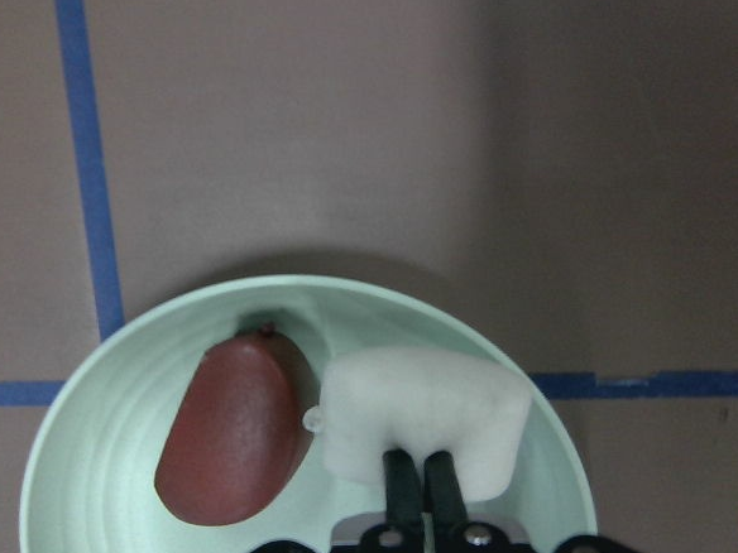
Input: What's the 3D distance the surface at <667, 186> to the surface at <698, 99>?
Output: The surface at <698, 99> lies at a distance from the surface at <667, 186> of about 30 mm.
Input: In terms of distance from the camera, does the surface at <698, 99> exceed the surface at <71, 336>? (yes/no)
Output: No
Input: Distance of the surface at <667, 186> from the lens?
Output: Seen from the camera, the surface at <667, 186> lies at a depth of 206 mm.
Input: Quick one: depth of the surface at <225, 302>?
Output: The surface at <225, 302> appears at a camera distance of 206 mm.
